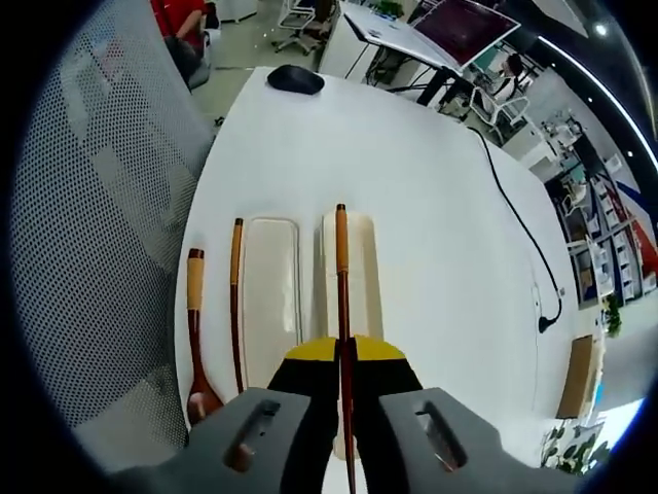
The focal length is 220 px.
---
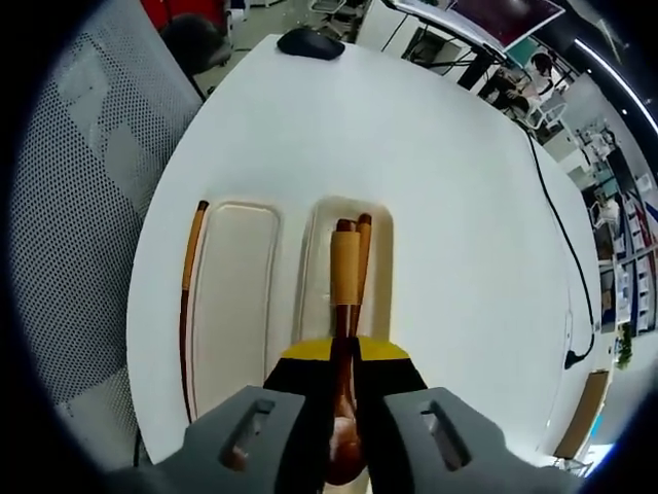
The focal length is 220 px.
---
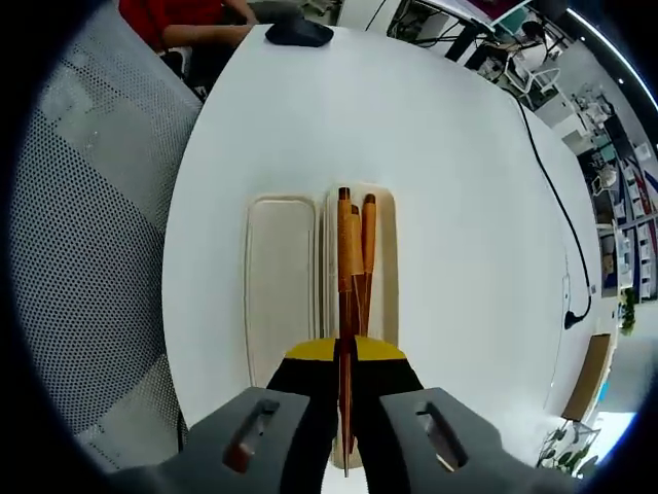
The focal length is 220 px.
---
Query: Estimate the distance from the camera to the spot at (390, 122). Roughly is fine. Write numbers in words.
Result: Twenty centimetres.
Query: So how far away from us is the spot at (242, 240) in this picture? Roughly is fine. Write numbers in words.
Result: Fifteen centimetres.
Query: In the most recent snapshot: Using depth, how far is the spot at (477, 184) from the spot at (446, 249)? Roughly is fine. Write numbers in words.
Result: Ten centimetres.
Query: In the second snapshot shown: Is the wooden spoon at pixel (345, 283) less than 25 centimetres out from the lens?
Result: Yes.
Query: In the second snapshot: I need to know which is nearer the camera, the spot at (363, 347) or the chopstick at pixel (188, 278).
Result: The spot at (363, 347).
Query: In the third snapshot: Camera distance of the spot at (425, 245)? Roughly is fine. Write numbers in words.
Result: Eighteen centimetres.
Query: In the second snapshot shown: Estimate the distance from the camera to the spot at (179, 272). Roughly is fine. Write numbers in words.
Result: Twelve centimetres.
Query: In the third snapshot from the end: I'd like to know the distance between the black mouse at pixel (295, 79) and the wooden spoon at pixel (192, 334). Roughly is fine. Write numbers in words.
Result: Thirty-eight centimetres.
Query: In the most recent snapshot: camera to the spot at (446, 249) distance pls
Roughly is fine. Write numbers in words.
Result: Nineteen centimetres.
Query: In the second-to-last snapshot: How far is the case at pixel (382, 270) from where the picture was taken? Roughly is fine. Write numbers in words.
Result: Thirteen centimetres.
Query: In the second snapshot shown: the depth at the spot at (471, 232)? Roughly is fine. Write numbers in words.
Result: Eighteen centimetres.
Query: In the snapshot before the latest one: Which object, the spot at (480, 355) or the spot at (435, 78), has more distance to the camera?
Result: The spot at (435, 78).
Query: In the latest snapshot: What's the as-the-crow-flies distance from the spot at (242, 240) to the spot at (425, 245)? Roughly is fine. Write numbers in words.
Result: Fifteen centimetres.
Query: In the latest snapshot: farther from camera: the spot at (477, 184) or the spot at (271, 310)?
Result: The spot at (477, 184).
